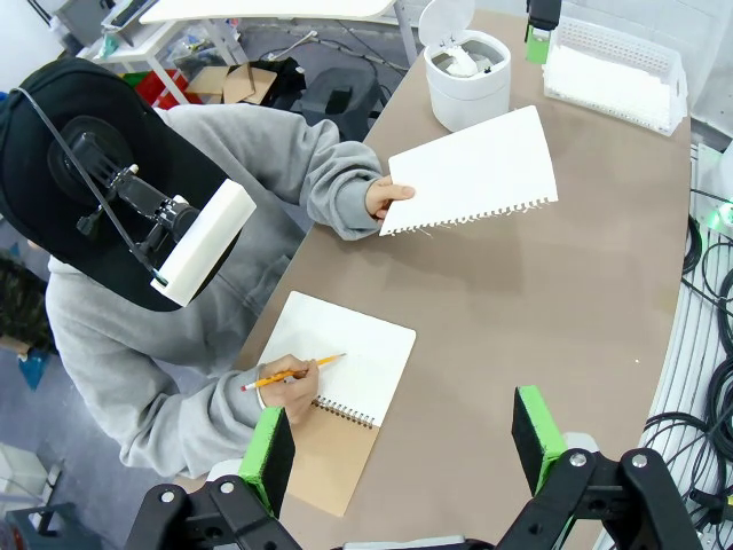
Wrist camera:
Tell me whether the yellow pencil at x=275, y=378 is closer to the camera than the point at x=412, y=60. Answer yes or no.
yes
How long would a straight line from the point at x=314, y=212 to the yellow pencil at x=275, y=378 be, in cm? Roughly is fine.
27 cm
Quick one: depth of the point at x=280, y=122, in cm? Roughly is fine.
62 cm
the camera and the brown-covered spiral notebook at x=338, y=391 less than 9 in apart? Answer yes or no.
no
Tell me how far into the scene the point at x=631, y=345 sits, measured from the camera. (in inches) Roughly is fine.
19 in
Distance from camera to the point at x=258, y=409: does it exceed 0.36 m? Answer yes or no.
yes
